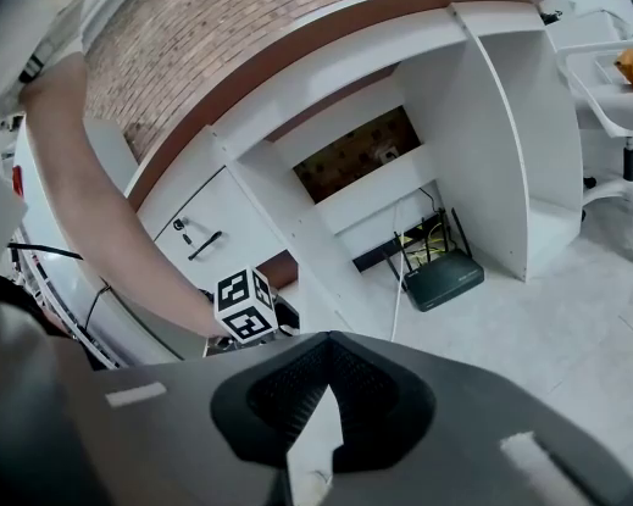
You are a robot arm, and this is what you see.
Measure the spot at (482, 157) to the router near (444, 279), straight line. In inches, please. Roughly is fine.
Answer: 16 in
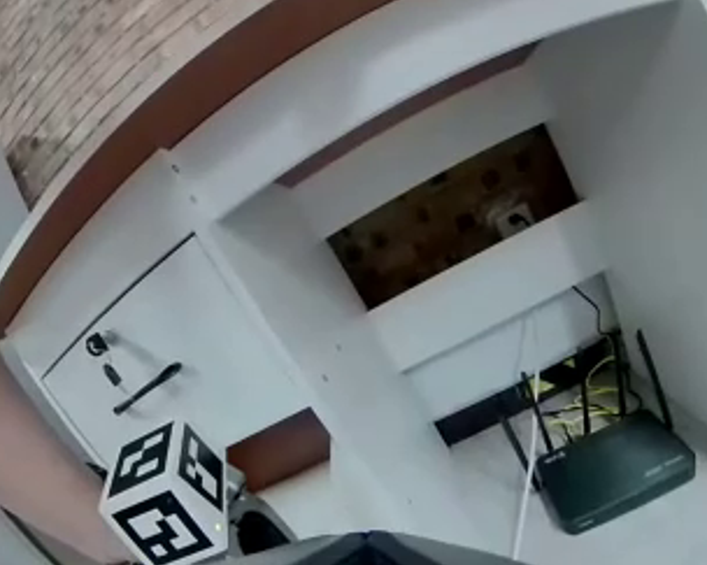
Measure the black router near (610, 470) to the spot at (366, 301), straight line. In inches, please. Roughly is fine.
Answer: 25 in
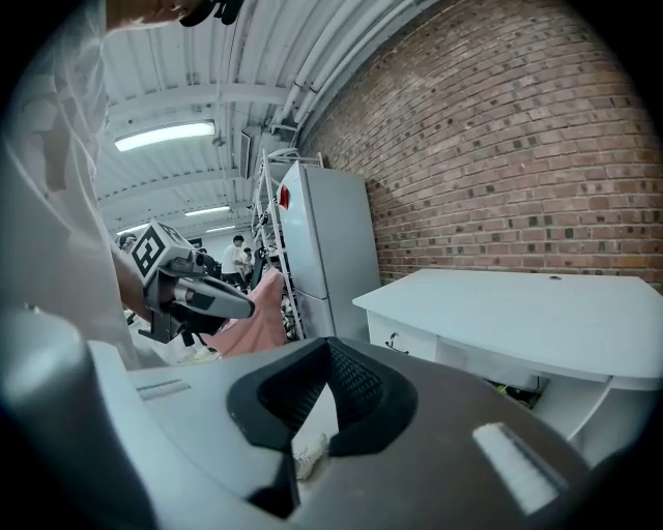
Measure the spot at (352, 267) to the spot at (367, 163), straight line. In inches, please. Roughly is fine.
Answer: 34 in
